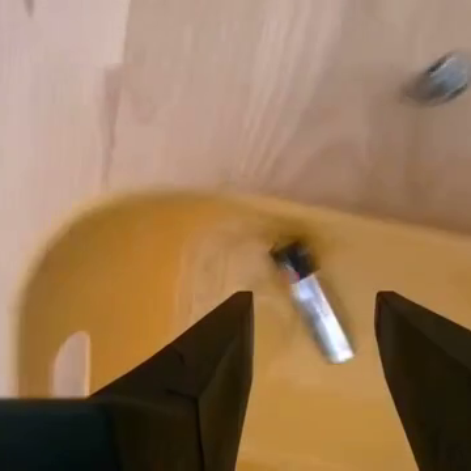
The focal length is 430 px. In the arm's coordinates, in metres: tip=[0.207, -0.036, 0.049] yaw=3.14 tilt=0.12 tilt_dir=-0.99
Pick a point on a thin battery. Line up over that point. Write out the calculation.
Thin battery: pixel (292, 254)
Spot straight below the gripper: (318, 250)
Error right in the image ≈ -0.011 m
Error up in the image ≈ -0.001 m
Image right, in the arm's axes = (cos(yaw), sin(yaw)) = (cos(3.14), sin(3.14)) = (-1.000, 0.002)
Image up, in the arm's axes = (-sin(yaw), cos(yaw)) = (-0.002, -1.000)
Move = error right × image right + error up × image up = -0.011 × (-1.000, 0.002) + (-0.001) × (-0.002, -1.000) = (0.011, 0.001) m
Target = tip + move = (0.207, -0.036) + (0.011, 0.001) = (0.218, -0.035) m
Length of the move = √(0.011² + 0.001²) = 0.011 m
Already lined up (within 0.02 m)? 0.011 < 0.02, so yes
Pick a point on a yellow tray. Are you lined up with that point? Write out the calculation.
Yellow tray: pixel (161, 253)
Spot straight below the gripper: (318, 250)
Error right in the image ≈ -0.045 m
Error up in the image ≈ 0.013 m
Image right, in the arm's axes = (cos(yaw), sin(yaw)) = (cos(3.14), sin(3.14)) = (-1.000, 0.002)
Image up, in the arm's axes = (-sin(yaw), cos(yaw)) = (-0.002, -1.000)
Move = error right × image right + error up × image up = -0.045 × (-1.000, 0.002) + 0.013 × (-0.002, -1.000) = (0.045, -0.013) m
Target = tip + move = (0.207, -0.036) + (0.045, -0.013) = (0.252, -0.049) m
Length of the move = √(0.045² + (-0.013)²) = 0.047 m
Lined up (within 0.02 m)? 0.047 ≥ 0.02, so no
